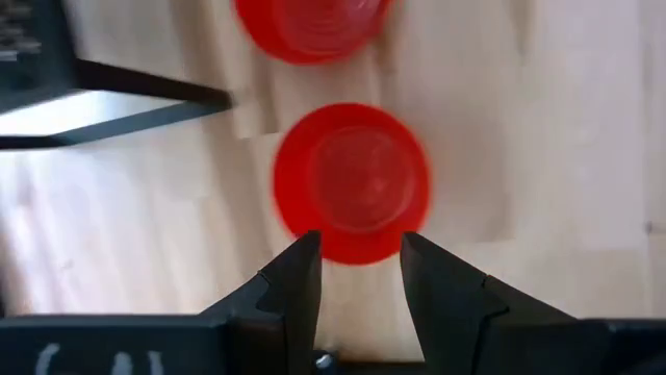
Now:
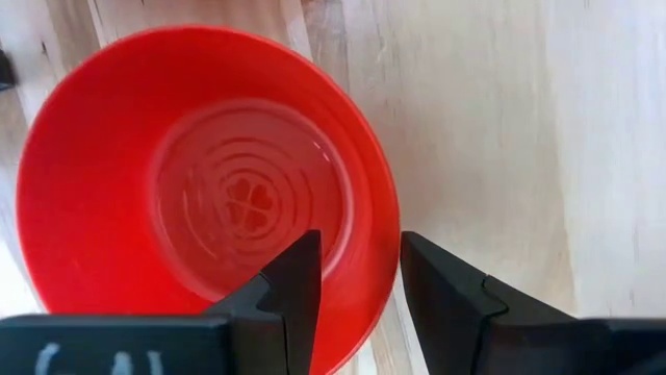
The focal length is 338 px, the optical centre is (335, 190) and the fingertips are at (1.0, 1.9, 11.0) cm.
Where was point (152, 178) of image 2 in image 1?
[309, 166]
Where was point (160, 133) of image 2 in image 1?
[313, 146]
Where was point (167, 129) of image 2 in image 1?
[316, 144]
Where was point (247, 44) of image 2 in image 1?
[356, 104]
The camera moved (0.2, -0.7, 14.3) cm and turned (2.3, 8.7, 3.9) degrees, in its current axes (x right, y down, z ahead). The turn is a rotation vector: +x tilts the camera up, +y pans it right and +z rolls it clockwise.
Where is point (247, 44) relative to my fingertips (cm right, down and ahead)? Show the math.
In image 1: (356, 104)
Lens distortion: small
Without the rotation = (356, 104) rotated by (-2.3, -8.7, -3.9) degrees = (299, 119)
Parallax in y = 119 - 44 = 75 px
Pixels from centre = 119 - 190 = -71 px
Depth = (focal length · move down - pixels from centre · move ahead) / parallax = (338 · (-0.7) - (-71) · 14.3) / 75 = (-236.6 - (-1015.3)) / 75 = 778.7 / 75 = 10.4 cm
Right of the camera = (x - centre x) · depth / focal length = (247 - 335) · 10.4 / 338 = -2.7 cm
Down from the camera = (y - centre y) · depth / focal length = (44 - 190) · 10.4 / 338 = -4.5 cm
Offset = (right, down, depth) - fingertips = (-2.7, -4.5, 10.4) - (1.0, 1.9, 11.0) = (-3.7, -6.4, -0.6) cm
Is that point where the fingertips would close? no
